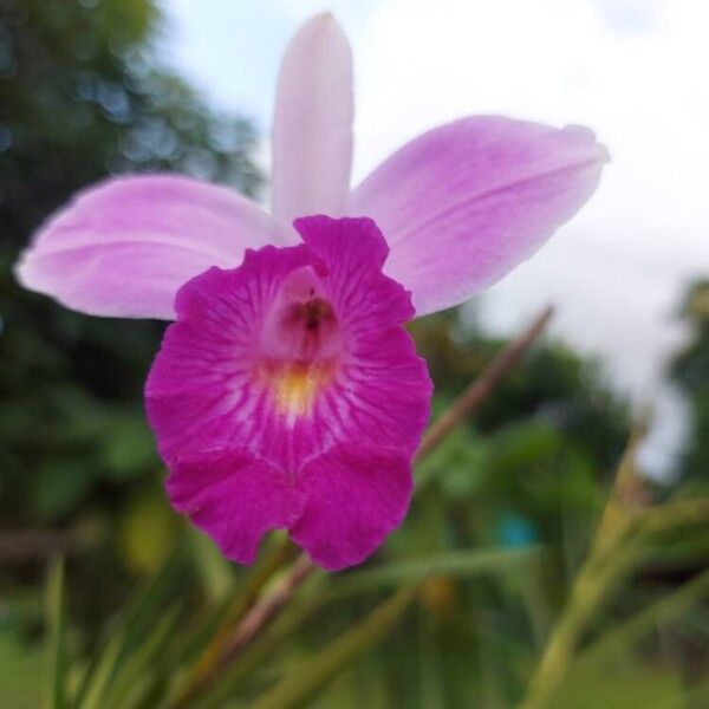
Work out how far the upper petal near (141, 244) is from the camera's viewpoint.
15.8 cm
How far is the upper petal near (141, 244) from the spot at pixel (213, 388)?
2.0 cm
I want to know how far the spot at pixel (309, 319) is from the camera.
16.4 cm
Estimate depth: the spot at pixel (213, 388).
15.0 cm
Estimate the distance between the camera and the spot at pixel (535, 195).
14.9 cm
